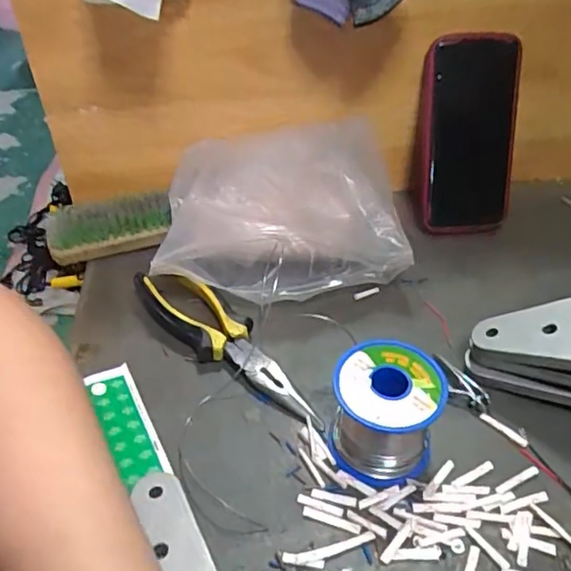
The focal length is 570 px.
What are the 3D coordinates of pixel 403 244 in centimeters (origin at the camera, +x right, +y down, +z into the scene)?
(9.6, -3.3, 46.8)

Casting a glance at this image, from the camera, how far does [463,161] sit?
694 millimetres

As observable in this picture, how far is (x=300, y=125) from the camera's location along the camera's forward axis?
528mm

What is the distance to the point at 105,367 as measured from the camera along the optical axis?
42.6 cm

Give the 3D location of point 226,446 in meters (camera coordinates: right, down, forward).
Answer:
(-0.038, 0.105, 0.373)

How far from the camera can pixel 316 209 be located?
0.468 meters

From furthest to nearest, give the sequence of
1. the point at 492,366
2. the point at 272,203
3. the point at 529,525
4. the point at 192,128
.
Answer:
the point at 192,128 → the point at 272,203 → the point at 492,366 → the point at 529,525

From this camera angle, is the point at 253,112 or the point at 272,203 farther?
the point at 253,112

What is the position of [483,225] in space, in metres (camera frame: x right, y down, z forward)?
(0.188, -0.057, 0.544)

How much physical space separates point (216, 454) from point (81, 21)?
1.112 ft

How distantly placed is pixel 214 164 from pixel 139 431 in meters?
0.246

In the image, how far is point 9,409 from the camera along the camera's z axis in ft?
0.802

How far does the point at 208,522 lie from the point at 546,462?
21.7 cm

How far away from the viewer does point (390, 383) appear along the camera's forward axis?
339mm

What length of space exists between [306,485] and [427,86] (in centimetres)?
37.2

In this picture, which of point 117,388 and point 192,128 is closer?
point 117,388

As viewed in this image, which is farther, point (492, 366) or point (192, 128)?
point (192, 128)

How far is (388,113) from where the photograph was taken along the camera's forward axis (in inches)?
21.31

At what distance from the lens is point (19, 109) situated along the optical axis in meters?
2.553

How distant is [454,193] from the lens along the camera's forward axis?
73.2cm

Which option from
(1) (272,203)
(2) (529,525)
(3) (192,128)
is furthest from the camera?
(3) (192,128)

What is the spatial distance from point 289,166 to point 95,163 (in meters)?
0.180

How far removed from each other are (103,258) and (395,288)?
0.265 m
